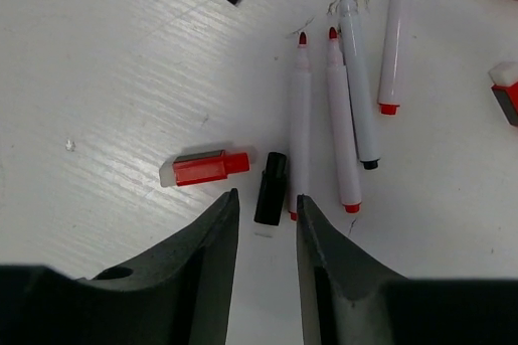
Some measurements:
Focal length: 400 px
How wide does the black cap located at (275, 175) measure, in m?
The width of the black cap located at (275, 175) is 0.012 metres.
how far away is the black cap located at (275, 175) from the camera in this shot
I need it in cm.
From where the picture was taken, the black cap located at (275, 175) is about 18.6 centimetres away.
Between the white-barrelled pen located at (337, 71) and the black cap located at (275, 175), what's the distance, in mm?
distance from the white-barrelled pen located at (337, 71) to the black cap located at (275, 175) is roughly 56 millimetres
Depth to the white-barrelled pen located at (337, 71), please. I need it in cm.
The white-barrelled pen located at (337, 71) has a depth from the camera of 17.8 centimetres.
